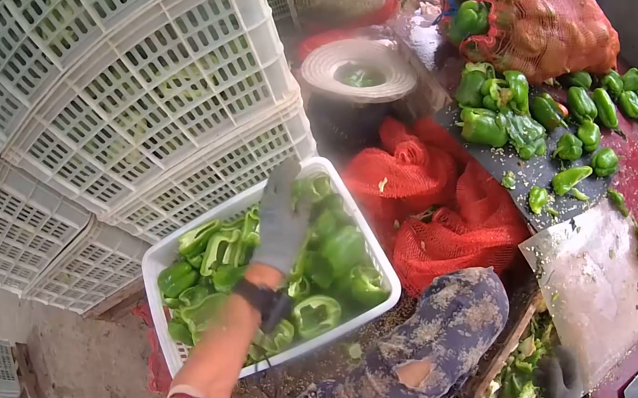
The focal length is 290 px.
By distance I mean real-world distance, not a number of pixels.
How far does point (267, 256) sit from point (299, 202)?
92 mm

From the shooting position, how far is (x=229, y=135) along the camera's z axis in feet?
1.67

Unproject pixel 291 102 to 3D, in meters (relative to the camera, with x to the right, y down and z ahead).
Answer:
(-0.052, -0.178, 0.513)

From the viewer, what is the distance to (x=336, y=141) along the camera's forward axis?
909 millimetres

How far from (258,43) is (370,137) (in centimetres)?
49.5

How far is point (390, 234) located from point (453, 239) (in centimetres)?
22.2

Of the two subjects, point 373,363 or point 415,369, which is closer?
point 415,369

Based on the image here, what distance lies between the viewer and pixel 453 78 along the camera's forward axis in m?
0.67

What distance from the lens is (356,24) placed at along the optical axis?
1.10 metres

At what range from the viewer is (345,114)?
81.5 cm

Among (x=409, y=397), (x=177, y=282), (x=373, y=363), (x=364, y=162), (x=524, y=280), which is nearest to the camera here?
(x=409, y=397)

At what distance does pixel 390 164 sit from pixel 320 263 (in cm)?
30.1

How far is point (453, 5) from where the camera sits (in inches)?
21.70

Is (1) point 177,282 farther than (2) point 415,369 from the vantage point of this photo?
Yes

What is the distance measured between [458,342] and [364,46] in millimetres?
880

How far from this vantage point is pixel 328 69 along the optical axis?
0.82 m

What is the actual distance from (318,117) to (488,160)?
528 mm

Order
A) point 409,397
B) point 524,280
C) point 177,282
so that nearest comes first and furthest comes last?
point 409,397, point 524,280, point 177,282

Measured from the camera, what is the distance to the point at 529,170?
1.675 feet

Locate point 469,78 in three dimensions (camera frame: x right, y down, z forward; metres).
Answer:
(0.351, -0.298, 0.589)

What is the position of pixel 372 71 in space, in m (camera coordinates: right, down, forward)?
(0.152, -0.383, 0.802)

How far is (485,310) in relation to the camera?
28.1 centimetres
